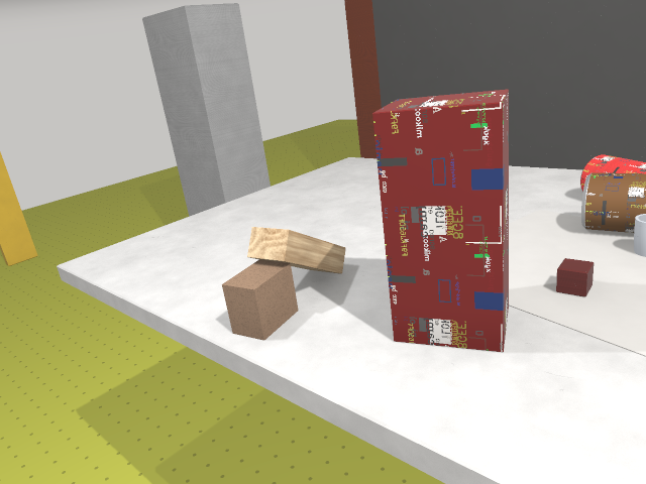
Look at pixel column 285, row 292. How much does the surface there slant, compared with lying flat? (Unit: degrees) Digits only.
90
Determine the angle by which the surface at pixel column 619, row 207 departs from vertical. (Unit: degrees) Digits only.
9
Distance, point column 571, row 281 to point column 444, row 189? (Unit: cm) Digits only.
20.5
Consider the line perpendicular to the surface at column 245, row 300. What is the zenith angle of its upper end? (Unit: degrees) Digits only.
90
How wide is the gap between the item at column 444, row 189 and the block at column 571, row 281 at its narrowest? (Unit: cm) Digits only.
6.0
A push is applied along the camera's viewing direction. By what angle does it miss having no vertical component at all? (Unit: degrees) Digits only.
21
